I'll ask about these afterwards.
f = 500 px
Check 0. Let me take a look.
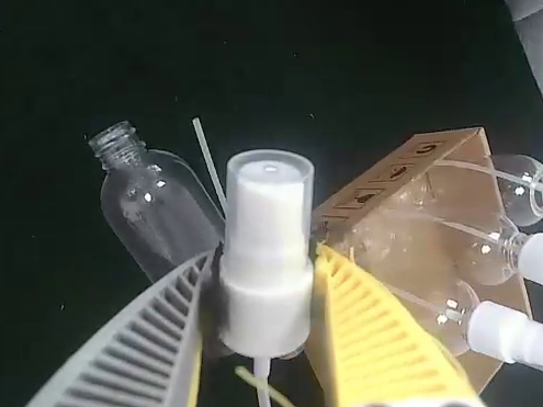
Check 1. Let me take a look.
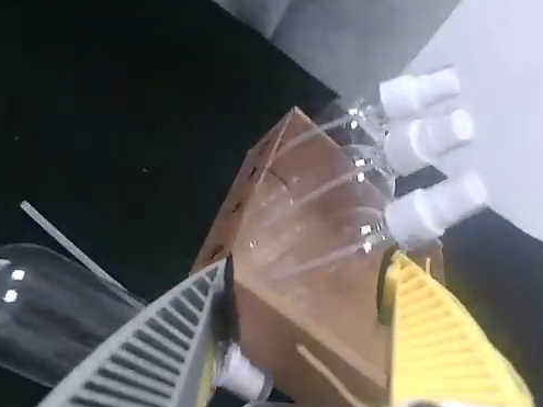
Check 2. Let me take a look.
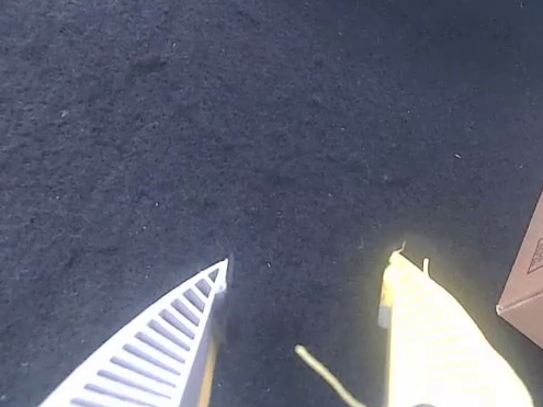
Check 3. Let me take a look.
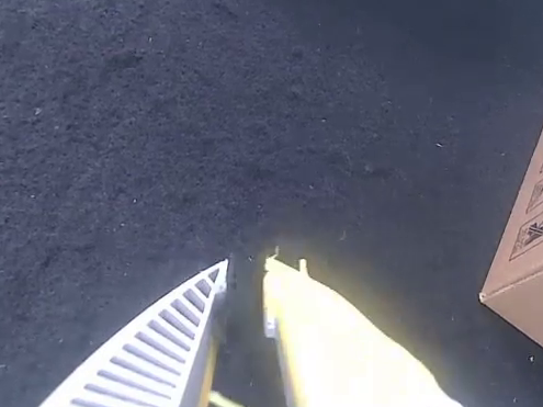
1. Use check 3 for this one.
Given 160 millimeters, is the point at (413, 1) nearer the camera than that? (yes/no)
No.
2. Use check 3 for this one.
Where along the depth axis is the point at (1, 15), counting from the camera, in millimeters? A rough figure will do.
226 millimeters.
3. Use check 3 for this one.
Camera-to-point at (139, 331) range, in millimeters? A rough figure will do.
104 millimeters.
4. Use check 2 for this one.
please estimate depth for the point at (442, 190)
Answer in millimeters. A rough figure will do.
248 millimeters.
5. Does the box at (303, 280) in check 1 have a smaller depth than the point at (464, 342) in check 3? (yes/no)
No.
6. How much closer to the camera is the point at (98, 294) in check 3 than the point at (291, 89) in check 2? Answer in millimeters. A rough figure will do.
73 millimeters.
